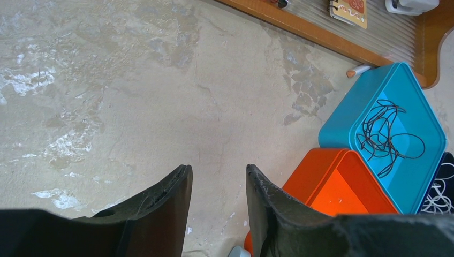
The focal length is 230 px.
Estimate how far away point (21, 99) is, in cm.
19.9
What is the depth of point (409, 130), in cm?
43.9
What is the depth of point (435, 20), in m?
0.446
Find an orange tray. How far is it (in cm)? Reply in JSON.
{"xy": [333, 171], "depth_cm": 27.5}
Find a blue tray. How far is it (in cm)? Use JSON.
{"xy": [402, 88], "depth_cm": 39.2}
